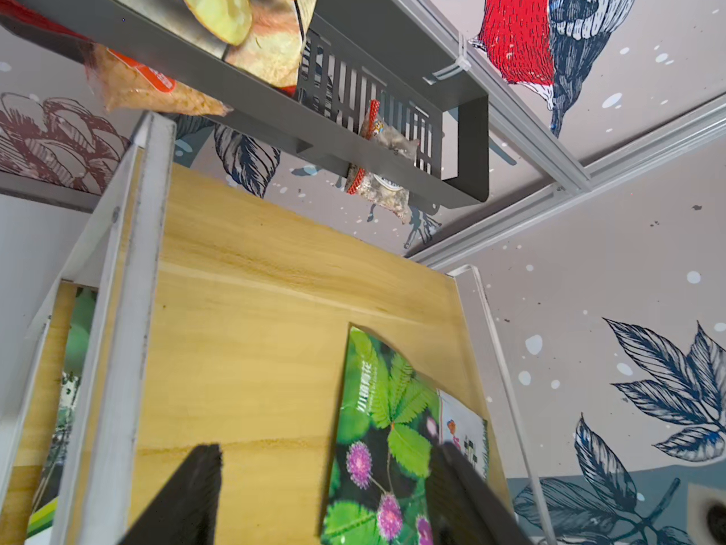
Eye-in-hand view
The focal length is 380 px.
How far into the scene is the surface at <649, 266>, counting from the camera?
around 26.1 in
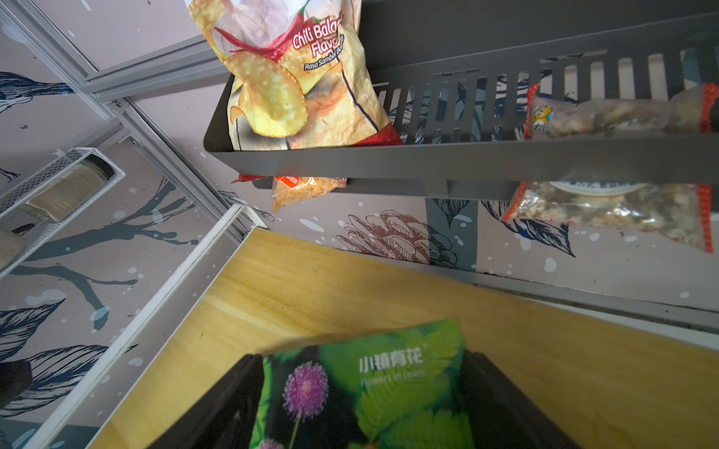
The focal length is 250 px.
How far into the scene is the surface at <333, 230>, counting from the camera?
around 23.3 in
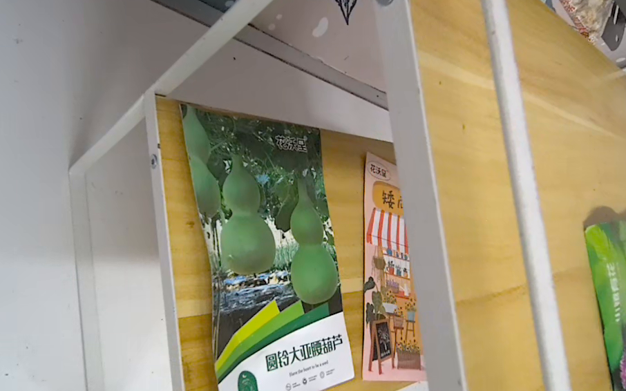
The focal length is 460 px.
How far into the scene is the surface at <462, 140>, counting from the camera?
around 5.9 in
